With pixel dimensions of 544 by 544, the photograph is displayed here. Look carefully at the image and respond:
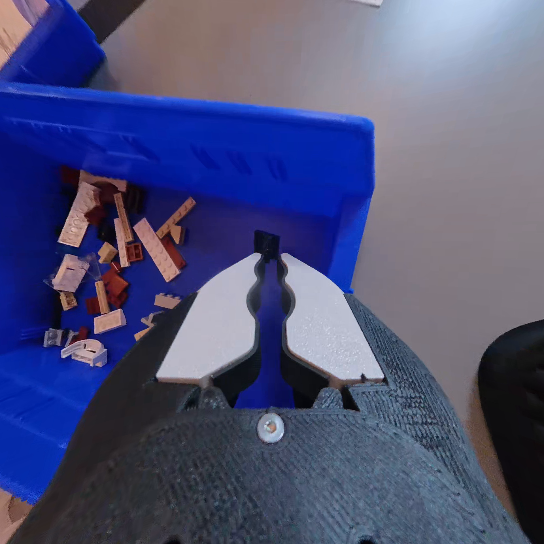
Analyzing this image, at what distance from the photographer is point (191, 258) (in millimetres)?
211

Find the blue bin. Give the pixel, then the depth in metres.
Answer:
(206,132), 0.115 metres

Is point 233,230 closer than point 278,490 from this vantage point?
No

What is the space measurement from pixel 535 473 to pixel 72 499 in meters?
0.253

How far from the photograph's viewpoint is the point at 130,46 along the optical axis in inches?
8.85

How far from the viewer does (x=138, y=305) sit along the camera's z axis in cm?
22.3

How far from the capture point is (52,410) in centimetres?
16.6

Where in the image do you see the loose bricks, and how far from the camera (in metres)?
[118, 250], 0.227 metres

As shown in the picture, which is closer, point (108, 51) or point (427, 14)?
point (427, 14)

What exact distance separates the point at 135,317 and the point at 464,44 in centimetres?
35.4

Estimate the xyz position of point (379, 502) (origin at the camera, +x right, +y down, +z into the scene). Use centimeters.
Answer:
(1.9, 4.1, 4.0)

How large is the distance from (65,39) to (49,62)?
0.95 inches

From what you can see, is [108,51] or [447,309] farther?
[108,51]

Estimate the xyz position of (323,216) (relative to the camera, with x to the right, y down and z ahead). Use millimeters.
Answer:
(41, -45, 185)

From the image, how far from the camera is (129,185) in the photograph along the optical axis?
21.7cm

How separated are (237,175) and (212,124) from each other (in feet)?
0.149

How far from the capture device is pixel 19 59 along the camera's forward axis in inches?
7.33

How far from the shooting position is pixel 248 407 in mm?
201

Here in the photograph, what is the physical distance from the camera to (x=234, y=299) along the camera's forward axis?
9.2 cm
